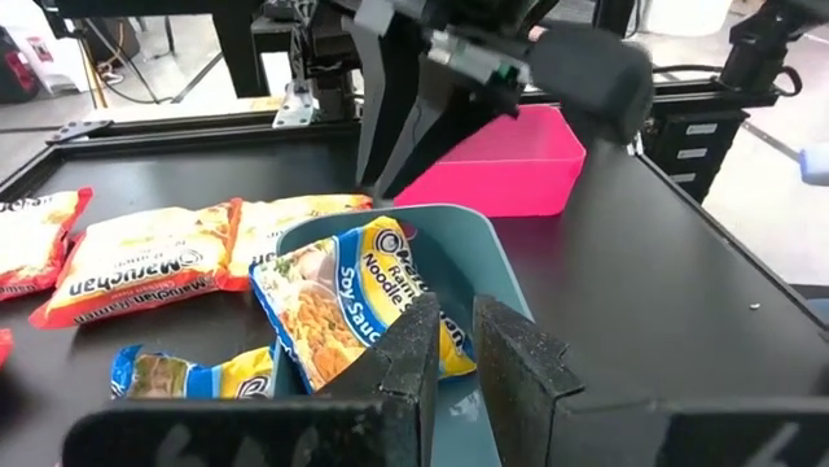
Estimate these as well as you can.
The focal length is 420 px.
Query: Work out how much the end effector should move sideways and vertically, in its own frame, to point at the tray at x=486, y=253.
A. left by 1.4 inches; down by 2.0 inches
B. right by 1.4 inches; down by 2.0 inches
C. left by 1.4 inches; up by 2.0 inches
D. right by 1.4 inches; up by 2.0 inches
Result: B
